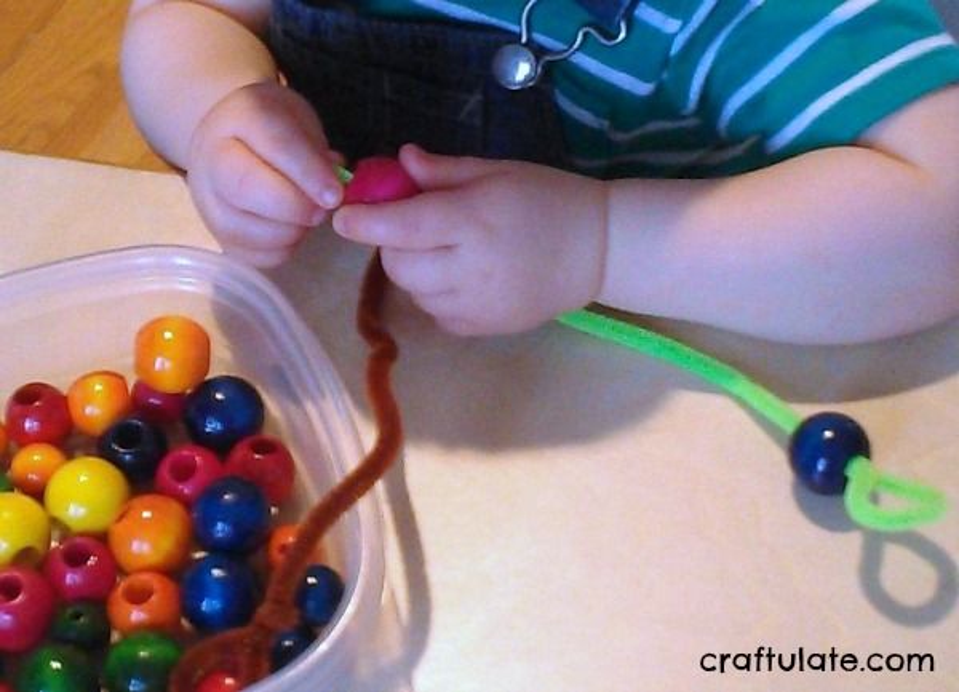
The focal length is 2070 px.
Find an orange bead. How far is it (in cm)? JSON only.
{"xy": [151, 534], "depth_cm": 54.0}
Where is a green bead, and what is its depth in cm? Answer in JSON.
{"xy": [82, 625], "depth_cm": 52.7}
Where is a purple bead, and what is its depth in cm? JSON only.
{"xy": [827, 451], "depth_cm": 53.6}
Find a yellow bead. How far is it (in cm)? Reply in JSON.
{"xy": [87, 494], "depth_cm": 54.9}
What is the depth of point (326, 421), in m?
0.551
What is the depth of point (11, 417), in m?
0.566
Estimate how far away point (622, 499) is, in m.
0.544
